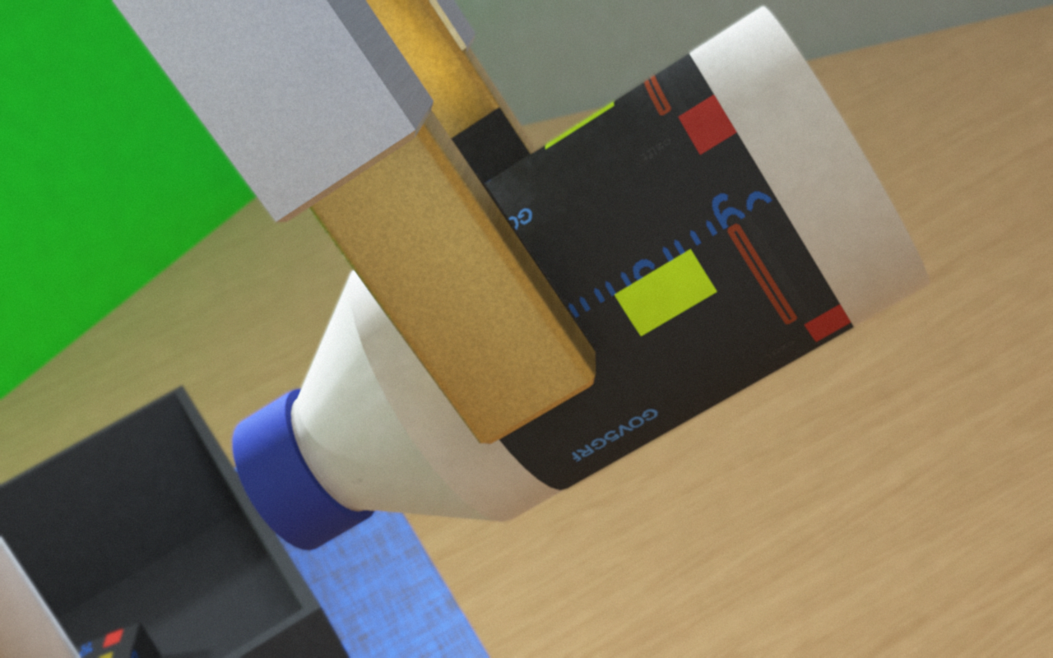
**Can you tell if pixel (619, 423) is closer to the camera than pixel (234, 516)?
(A) No
(B) Yes**
B

**Which object lies further away from the lens, pixel (257, 451) or the bottle seen at (656, 266)?
(A) the bottle seen at (656, 266)
(B) pixel (257, 451)**
B

**Quick check: how far is the bottle seen at (656, 266) from pixel (612, 522)?
(A) 2762 millimetres
(B) 1905 millimetres**
B

**Length of the straight line joining pixel (619, 423) and pixel (234, 516)?
(A) 845 millimetres
(B) 1693 millimetres
(C) 6800 millimetres
(D) 3393 millimetres**
A

**Can you tell how far pixel (778, 414) is from the camera?
(A) 2174 millimetres
(B) 1380 millimetres**
A

**What's the depth of pixel (612, 522) in this frame?
(A) 4326 millimetres
(B) 2076 millimetres**
B

**Depth estimate for pixel (683, 246), please.
(A) 440 millimetres
(B) 204 millimetres**
B

